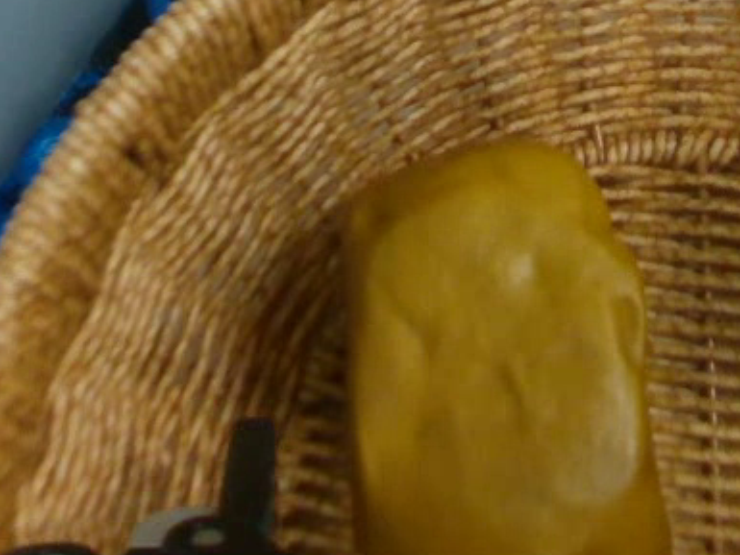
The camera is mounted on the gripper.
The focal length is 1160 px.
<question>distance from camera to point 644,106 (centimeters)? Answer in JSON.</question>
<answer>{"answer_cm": 23.9}</answer>
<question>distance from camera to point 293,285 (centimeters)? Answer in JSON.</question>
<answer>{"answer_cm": 23.2}</answer>
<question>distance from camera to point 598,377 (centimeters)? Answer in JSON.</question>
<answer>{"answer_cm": 19.4}</answer>
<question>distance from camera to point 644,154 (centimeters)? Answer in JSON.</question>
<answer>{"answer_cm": 24.3}</answer>
